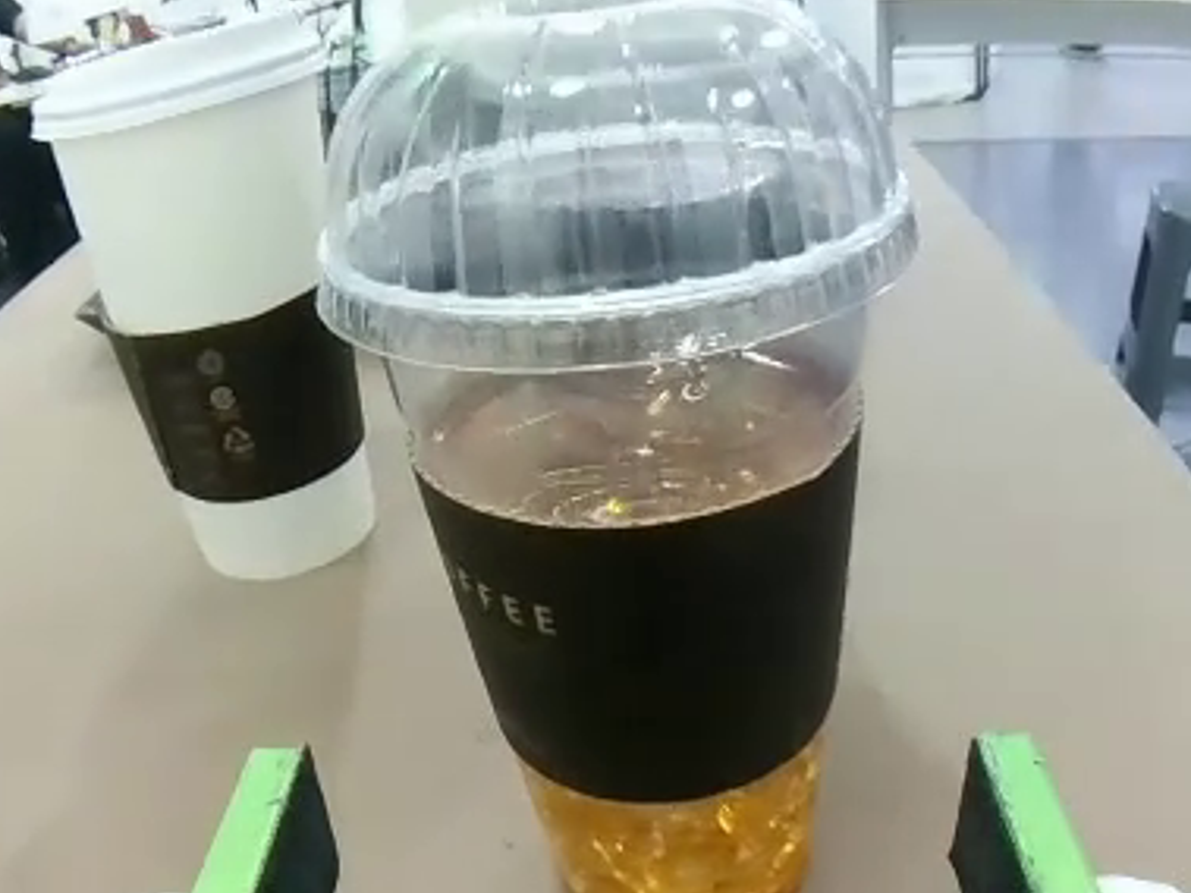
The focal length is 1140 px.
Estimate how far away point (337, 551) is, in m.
0.359
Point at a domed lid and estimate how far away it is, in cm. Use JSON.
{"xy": [652, 177], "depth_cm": 14.2}
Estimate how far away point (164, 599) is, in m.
0.347
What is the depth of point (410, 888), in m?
0.238
